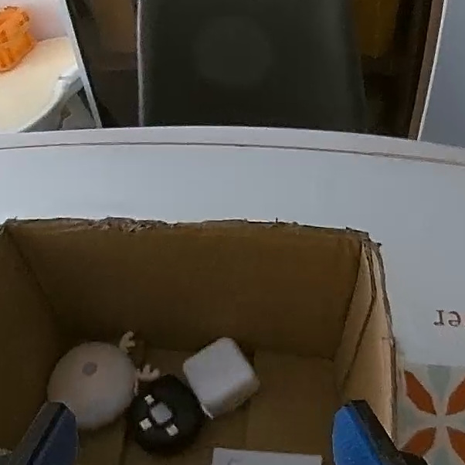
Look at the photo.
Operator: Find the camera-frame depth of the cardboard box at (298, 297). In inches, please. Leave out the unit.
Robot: 12.0
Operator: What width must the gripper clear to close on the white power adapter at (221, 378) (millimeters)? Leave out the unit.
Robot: 44
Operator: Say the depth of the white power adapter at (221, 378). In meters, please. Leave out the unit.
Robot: 0.330
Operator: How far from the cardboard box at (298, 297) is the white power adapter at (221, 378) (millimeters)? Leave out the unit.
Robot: 79
